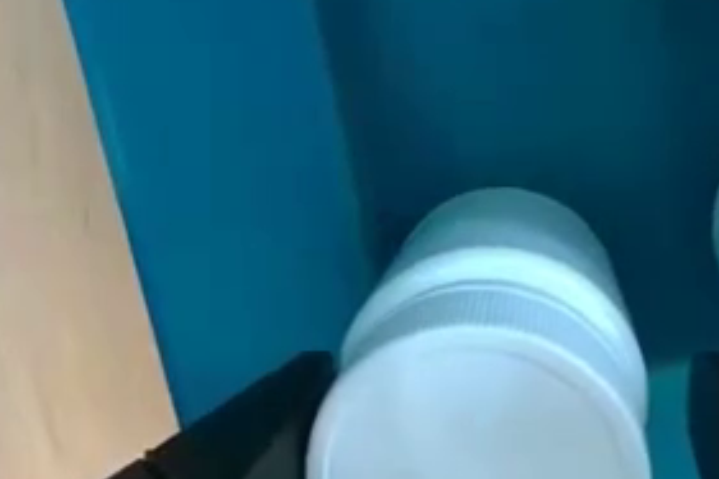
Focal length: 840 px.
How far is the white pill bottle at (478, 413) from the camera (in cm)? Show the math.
Actual span ≈ 3.3 cm
Opposite edges: (318, 413), (646, 413)
Span in the image = 646 - 318 = 328 px
Depth = focal length * actual span / span in the image = 840 * 3.3 / 328 = 8.5 cm
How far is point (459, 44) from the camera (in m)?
0.145
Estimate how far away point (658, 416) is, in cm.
15.3
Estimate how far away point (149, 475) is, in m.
0.073
